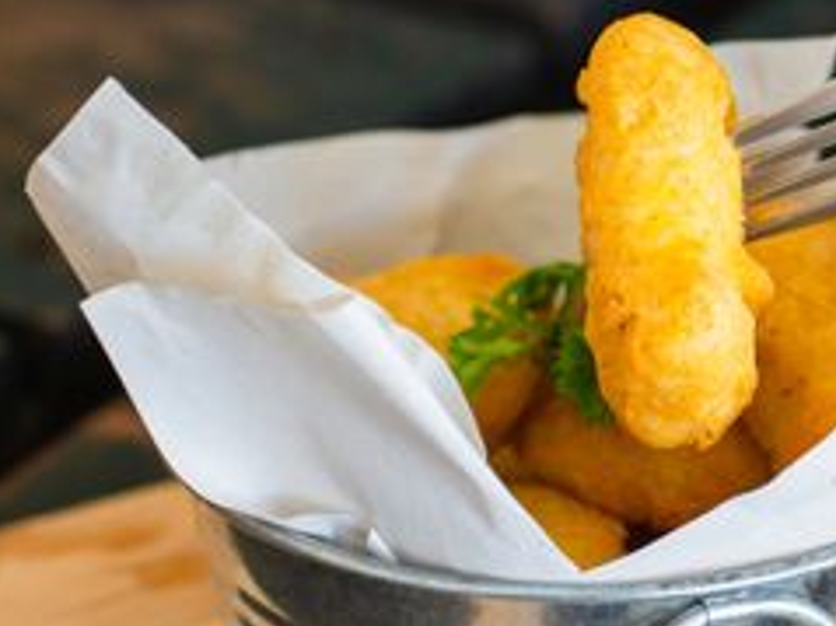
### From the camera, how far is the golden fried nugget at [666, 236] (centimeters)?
61.9cm

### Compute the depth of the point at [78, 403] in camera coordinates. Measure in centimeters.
79.7cm

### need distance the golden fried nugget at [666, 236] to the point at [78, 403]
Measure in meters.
0.217m

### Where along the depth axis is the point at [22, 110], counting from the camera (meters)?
0.879m

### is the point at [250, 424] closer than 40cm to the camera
no

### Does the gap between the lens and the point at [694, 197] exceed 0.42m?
yes

